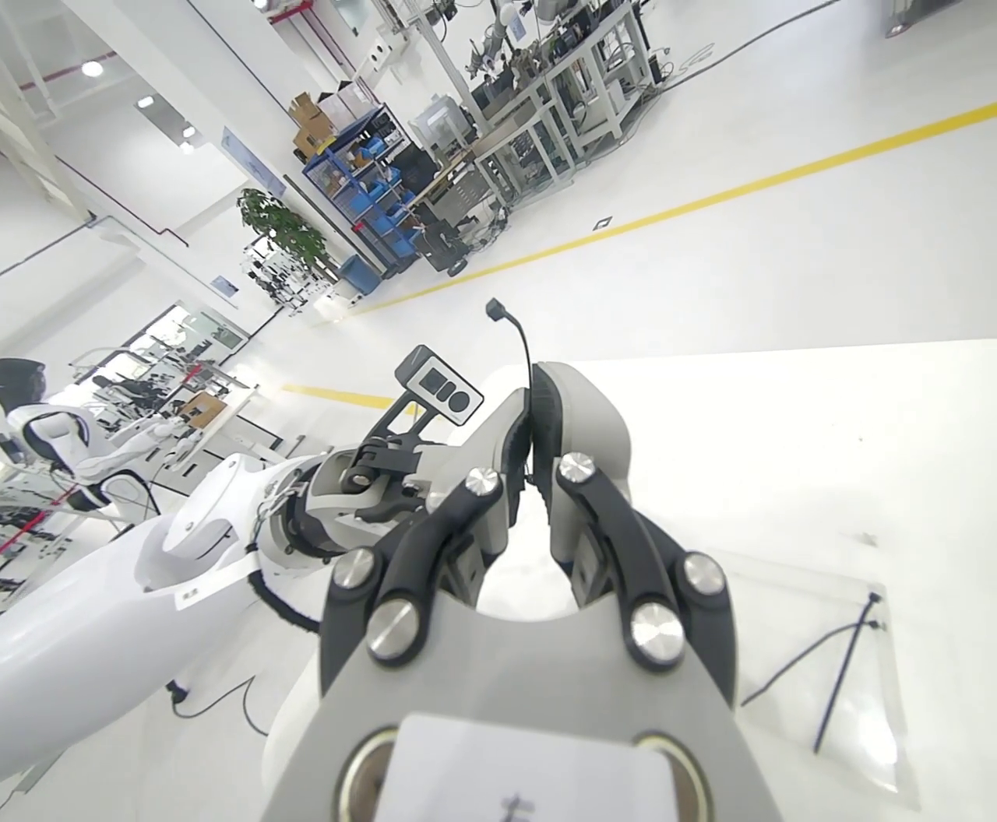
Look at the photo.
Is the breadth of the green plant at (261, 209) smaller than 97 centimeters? yes
